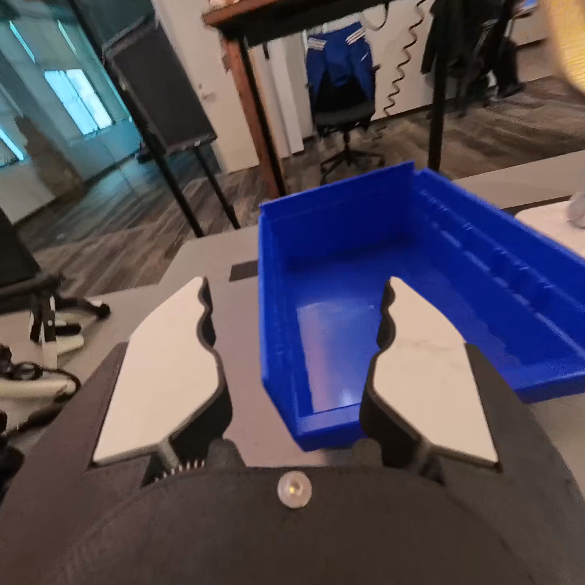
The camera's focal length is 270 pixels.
Quick one: depth of the spot at (490, 88)?
Somewhere near 144.5 inches.
What's the camera-distance offset of the spot at (352, 369) beyond the spot at (418, 367)?
Looks like 7.4 inches.
How far is the spot at (1, 133) from me, looking through this camera?
180.2 inches or so.
Can you estimate how far the spot at (113, 552) is from the spot at (1, 133)?
~275.3 inches
